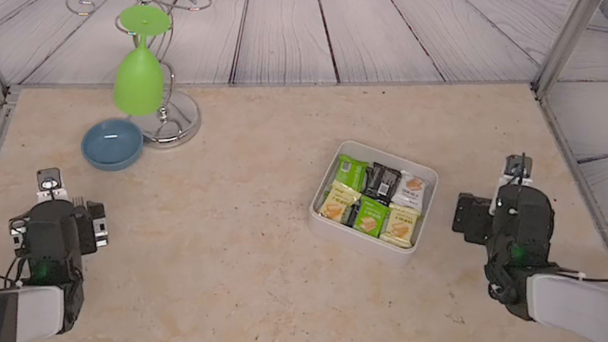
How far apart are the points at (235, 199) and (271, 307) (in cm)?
21.2
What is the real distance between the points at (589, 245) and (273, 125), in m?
0.60
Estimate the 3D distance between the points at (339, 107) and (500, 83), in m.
0.37
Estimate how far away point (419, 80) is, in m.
1.27
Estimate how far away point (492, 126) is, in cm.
116.9
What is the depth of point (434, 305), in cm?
92.6
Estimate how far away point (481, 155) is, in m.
1.13
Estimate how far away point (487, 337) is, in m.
0.89
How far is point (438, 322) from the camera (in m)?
0.91
